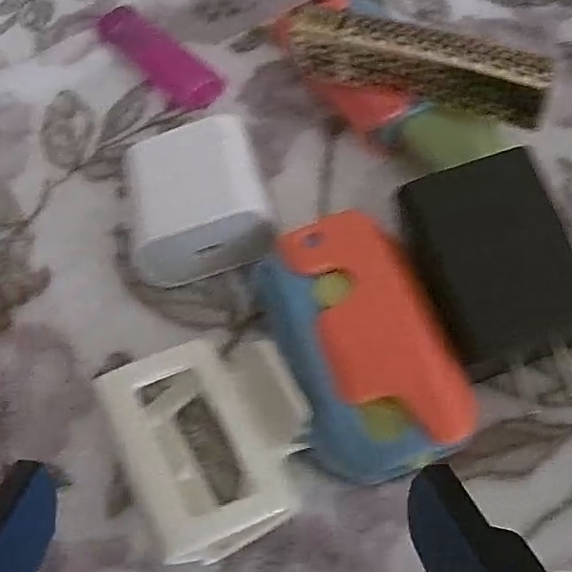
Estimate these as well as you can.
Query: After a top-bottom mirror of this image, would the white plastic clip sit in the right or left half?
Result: left
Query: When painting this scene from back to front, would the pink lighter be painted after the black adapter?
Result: no
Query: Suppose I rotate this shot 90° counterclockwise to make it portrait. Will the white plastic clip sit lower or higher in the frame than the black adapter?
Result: lower
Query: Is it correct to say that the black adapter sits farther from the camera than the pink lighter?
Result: no
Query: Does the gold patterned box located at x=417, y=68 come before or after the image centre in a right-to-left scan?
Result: before
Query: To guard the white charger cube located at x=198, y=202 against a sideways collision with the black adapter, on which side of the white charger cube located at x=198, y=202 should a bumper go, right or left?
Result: right
